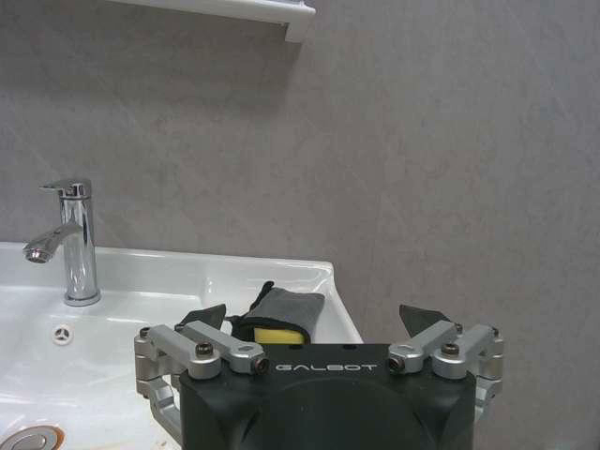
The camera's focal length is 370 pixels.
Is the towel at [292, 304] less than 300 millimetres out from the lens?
No

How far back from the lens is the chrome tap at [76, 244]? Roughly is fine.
Approximately 541 millimetres

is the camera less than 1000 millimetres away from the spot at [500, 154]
Yes

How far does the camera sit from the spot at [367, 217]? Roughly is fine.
Approximately 673 millimetres

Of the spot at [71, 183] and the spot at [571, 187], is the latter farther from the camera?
Yes

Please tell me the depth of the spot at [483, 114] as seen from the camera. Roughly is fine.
Approximately 656 millimetres

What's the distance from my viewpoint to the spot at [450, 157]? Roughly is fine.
Approximately 666 millimetres

